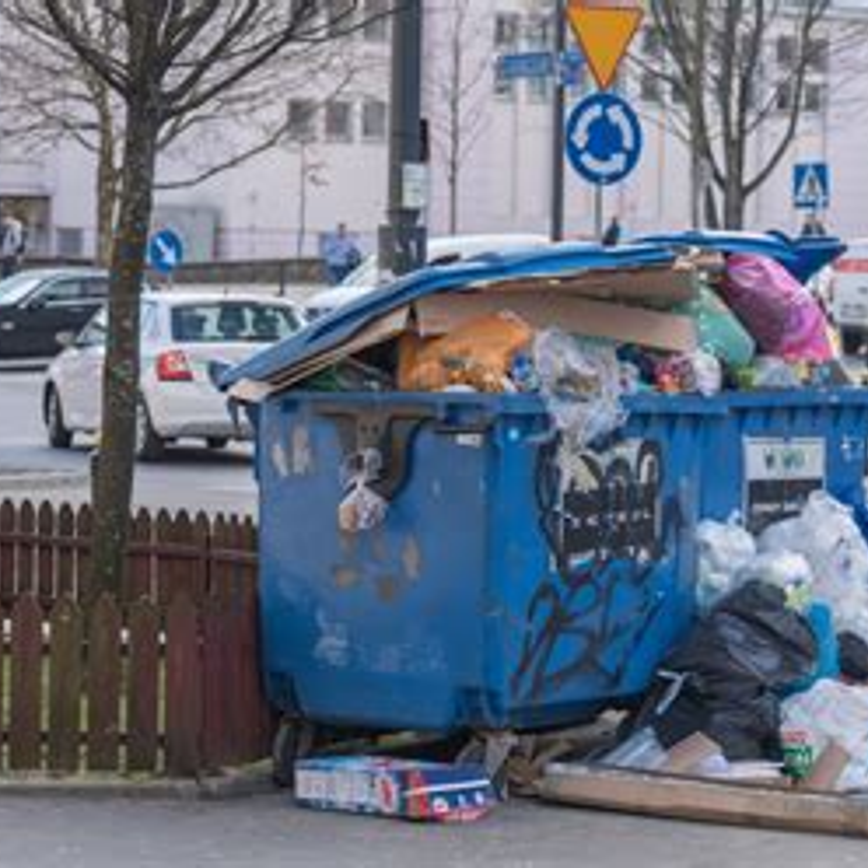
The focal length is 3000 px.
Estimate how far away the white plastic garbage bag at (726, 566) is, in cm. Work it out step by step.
Opposite edges: (710, 519), (710, 605)
Physical size ≈ 30.5 cm
Size in the image = 605 - 519 = 86 px
Depth = focal length · physical size / size in the image = 3000 · 30.5 / 86 = 1064.0 cm
